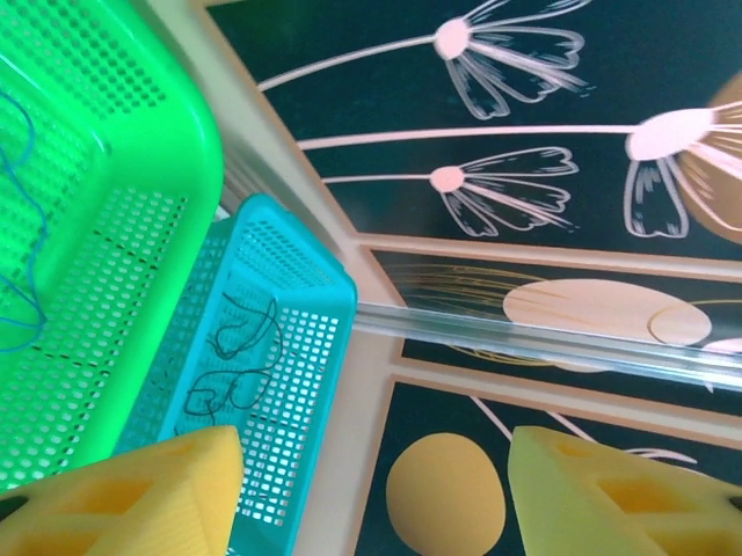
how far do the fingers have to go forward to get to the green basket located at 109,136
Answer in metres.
0.301 metres.
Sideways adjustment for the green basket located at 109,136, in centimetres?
20.7 centimetres left.
